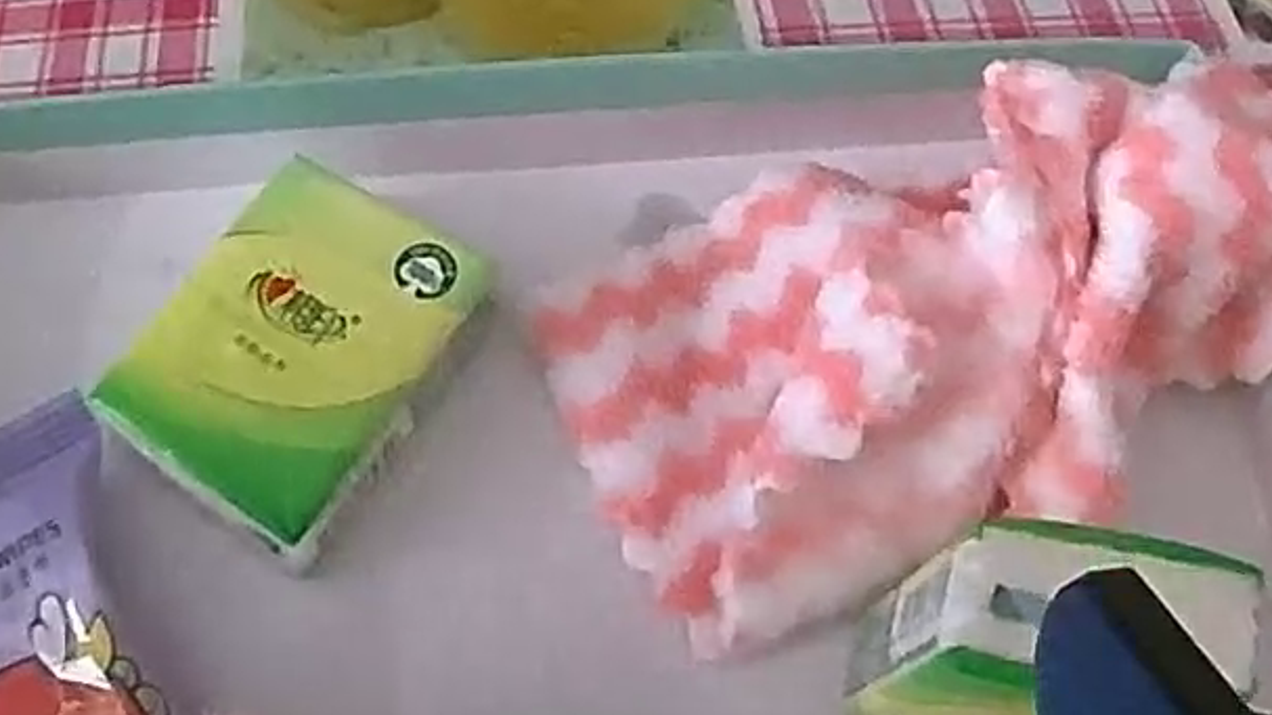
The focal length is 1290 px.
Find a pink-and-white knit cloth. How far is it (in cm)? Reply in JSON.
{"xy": [908, 332], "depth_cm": 20.3}
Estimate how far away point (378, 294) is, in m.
0.224
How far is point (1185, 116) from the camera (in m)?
0.195
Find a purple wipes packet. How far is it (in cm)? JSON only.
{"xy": [28, 709], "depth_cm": 19.1}
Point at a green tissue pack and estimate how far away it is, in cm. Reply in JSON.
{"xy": [290, 363], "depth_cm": 21.7}
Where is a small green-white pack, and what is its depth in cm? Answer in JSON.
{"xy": [971, 636], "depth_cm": 15.0}
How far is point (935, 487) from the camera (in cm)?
20.5
